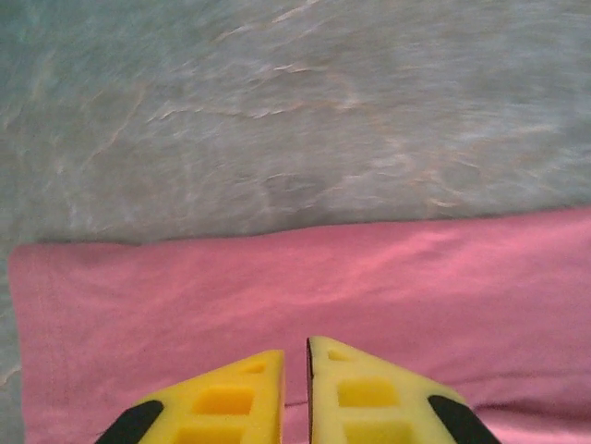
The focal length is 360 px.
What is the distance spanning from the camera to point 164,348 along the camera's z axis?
18.9 cm

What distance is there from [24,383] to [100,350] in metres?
0.046

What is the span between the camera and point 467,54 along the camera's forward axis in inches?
7.01

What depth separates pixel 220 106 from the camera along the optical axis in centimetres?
18.2

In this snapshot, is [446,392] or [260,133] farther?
[260,133]

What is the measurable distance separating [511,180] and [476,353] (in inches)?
3.51

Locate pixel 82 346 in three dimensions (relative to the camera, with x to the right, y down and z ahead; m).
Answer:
(-0.111, 0.066, 0.192)

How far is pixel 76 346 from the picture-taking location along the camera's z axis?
192 millimetres

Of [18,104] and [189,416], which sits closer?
[189,416]

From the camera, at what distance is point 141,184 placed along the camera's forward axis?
186 millimetres

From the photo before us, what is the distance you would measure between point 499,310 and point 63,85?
24.9 centimetres

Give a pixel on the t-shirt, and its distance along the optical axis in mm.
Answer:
(305, 277), 179 mm

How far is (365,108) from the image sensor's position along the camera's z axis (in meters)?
0.181

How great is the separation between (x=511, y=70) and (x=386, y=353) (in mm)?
154

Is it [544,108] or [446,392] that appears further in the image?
[544,108]

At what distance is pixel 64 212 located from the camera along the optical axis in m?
0.188

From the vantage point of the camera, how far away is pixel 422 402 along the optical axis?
61 mm

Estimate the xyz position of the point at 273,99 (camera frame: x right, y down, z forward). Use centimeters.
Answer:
(-0.9, -6.2, 18.2)
